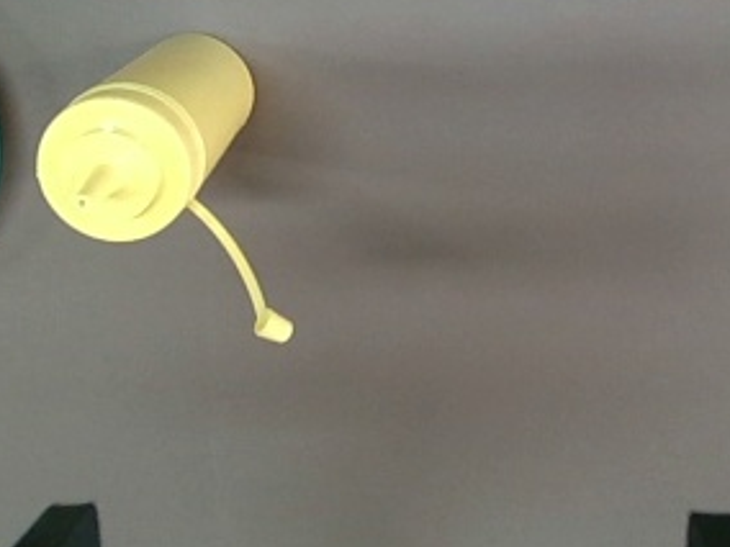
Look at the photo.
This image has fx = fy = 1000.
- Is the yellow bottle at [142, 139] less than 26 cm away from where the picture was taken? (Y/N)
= N
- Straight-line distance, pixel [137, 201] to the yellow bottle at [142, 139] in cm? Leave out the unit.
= 2.5
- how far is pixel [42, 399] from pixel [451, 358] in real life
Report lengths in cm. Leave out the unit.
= 25.4
